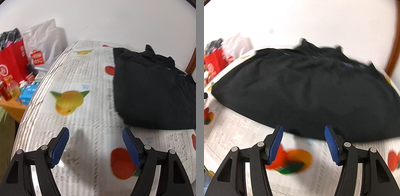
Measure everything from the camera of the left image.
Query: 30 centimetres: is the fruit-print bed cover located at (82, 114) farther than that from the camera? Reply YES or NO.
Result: NO
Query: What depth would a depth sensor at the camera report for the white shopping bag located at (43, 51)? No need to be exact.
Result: 38 centimetres
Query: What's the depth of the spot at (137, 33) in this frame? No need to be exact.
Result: 42 centimetres
